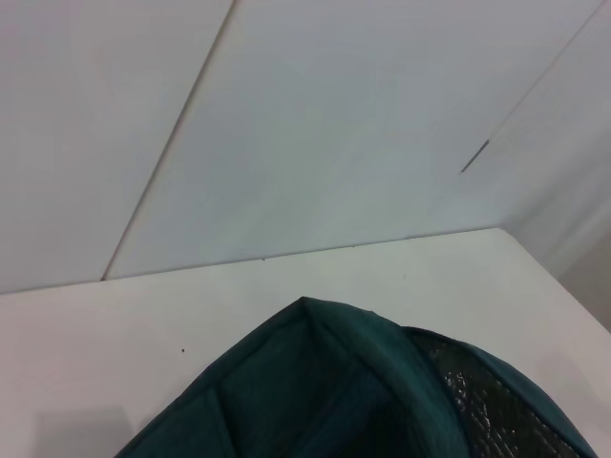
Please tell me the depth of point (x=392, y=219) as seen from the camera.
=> Looks like 61.1 centimeters.
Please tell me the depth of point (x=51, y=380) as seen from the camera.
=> Looks like 33.0 centimeters.
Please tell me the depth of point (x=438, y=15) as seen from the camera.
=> Looks like 38.4 centimeters.
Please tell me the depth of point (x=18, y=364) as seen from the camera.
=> Looks like 32.7 centimeters.
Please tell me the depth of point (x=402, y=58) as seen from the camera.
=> Looks like 39.8 centimeters.
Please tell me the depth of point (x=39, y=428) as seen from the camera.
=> Looks like 30.7 centimeters.
